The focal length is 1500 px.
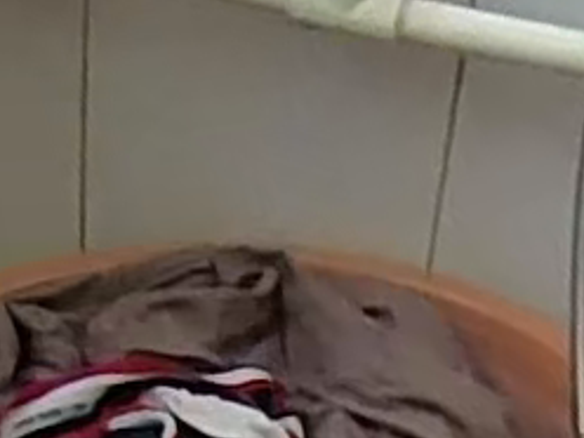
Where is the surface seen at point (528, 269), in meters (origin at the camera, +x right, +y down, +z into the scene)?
(0.155, 0.034, 1.011)

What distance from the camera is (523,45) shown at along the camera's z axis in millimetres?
872

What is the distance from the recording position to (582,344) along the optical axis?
83.8cm

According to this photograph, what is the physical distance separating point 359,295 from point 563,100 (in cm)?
16.8

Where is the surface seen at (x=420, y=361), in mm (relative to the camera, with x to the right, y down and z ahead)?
(71, 79, 839)

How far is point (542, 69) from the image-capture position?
0.889 metres

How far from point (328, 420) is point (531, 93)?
236mm

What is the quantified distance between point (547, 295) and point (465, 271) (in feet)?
0.206

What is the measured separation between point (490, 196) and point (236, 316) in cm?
19.5

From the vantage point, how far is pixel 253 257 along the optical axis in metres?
0.953

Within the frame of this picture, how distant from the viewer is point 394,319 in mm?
911

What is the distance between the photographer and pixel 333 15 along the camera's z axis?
88.0 centimetres

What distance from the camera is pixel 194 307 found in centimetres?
87.2

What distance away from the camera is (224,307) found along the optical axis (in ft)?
2.872

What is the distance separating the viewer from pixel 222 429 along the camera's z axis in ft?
2.386

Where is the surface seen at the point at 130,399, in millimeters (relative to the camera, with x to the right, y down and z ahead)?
(-80, 90, 740)
